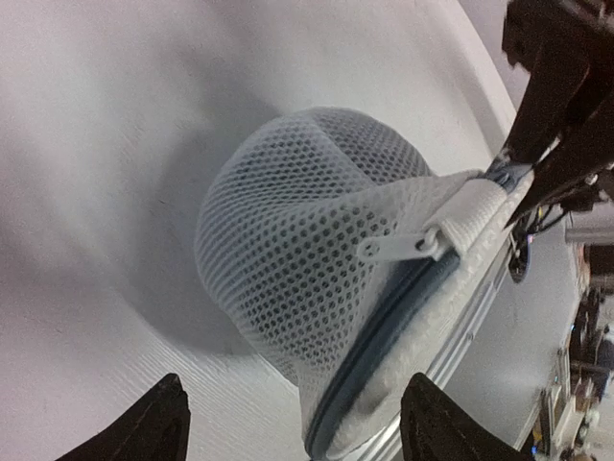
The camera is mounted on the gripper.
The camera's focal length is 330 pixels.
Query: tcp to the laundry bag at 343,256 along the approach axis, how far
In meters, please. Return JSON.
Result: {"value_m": 0.037}
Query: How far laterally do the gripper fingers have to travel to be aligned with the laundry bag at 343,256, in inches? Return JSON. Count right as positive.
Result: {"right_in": 0.7}
